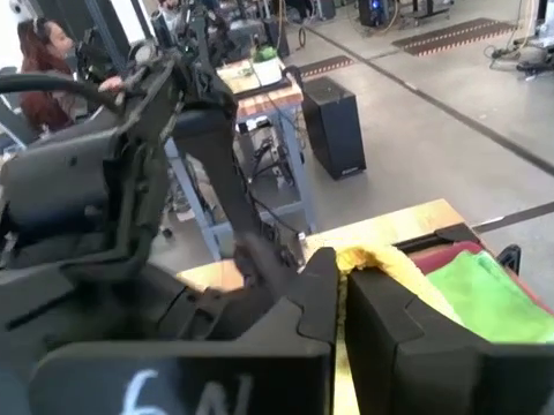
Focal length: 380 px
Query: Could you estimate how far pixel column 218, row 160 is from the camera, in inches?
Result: 18.9 in
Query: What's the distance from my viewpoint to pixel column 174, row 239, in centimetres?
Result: 241.4 cm
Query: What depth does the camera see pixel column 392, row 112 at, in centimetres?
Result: 325.9 cm
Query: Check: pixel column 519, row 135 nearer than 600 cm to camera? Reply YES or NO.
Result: YES
